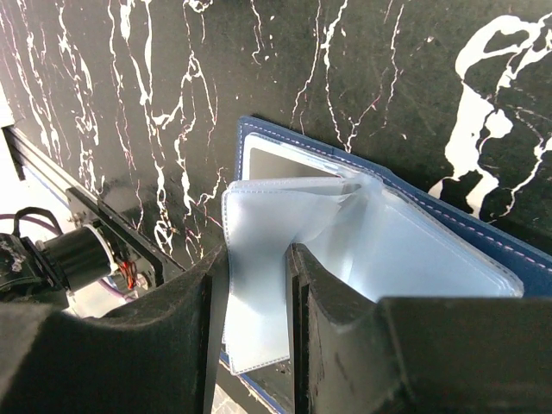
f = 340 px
How much farther from the viewer is the spot at (254,28) than the spot at (471,272)?
Options: 0.03 m | 0.06 m
0.03 m
Depth-wise, the spot at (143,111) or the spot at (529,263): which comes first?
Options: the spot at (143,111) | the spot at (529,263)
the spot at (529,263)
I'd like the distance from the camera to the spot at (164,178).
Options: 0.92 m | 1.72 m | 0.26 m | 0.49 m
0.26 m
0.4 m — is the spot at (260,370) closer than that to the camera?
Options: Yes | No
Yes
So is the spot at (381,132) further from the camera than 0.2 m, would you say?
Options: No | Yes
No
